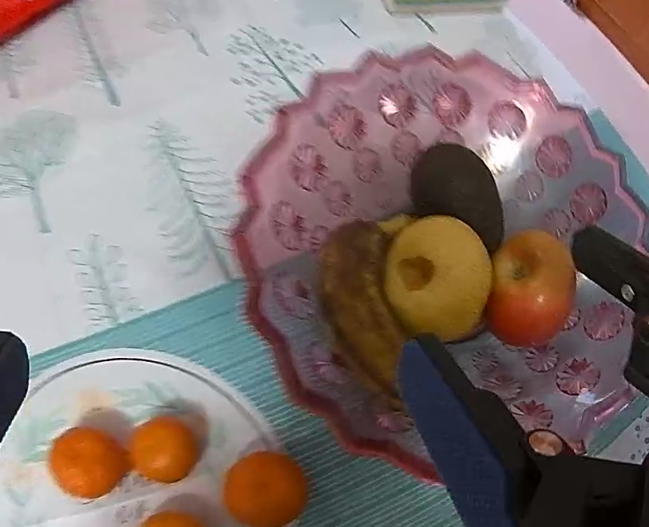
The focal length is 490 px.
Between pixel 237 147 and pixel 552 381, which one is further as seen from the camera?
pixel 237 147

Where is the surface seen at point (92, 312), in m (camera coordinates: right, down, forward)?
(-0.151, 0.036, 0.298)

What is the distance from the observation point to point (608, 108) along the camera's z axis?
16.30 inches

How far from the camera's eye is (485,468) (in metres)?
0.08

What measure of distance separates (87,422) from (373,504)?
0.18 meters

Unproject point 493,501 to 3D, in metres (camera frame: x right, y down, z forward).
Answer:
(0.032, 0.042, 0.077)

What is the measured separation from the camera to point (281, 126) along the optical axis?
28.6cm

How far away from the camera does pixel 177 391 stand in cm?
28.6

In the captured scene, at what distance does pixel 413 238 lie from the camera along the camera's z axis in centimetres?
27.5

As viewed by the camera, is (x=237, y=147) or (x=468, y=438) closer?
(x=468, y=438)

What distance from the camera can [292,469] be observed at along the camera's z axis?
0.819 feet

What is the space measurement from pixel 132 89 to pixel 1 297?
0.20m

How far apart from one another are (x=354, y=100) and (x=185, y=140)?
0.441ft

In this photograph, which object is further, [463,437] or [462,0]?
[462,0]

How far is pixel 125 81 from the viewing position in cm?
37.4

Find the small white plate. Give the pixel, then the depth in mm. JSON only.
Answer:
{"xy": [26, 525], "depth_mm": 238}

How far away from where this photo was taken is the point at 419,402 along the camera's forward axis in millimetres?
111

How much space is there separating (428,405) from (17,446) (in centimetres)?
27.7
